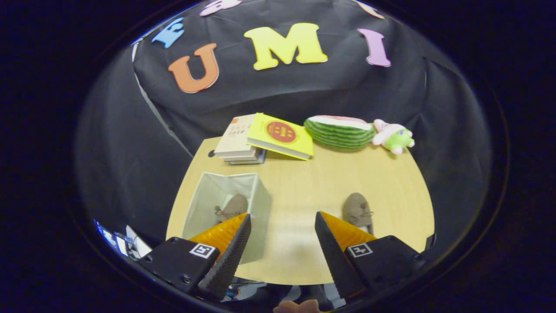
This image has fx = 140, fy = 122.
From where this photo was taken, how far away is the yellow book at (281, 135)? 21.4 inches.
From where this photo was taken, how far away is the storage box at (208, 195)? 15.5 inches.
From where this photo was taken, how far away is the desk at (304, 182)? 19.6 inches.
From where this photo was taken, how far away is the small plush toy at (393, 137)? 17.7 inches.
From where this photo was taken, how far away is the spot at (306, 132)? 24.1 inches.
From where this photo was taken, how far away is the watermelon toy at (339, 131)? 18.8 inches.
